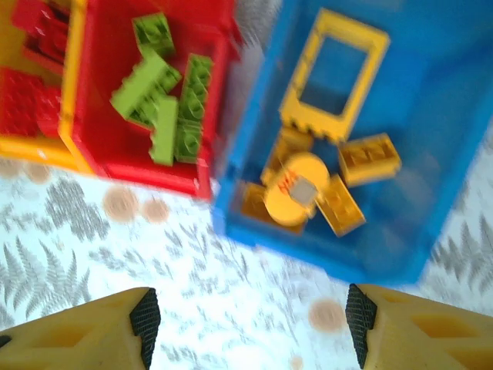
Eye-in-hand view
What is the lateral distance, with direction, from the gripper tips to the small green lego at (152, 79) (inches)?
3.4 inches to the left.
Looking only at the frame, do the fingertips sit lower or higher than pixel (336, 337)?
Higher.
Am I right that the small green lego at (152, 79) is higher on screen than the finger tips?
Yes.
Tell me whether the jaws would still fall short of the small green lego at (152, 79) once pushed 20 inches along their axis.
No.
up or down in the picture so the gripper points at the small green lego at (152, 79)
Up.
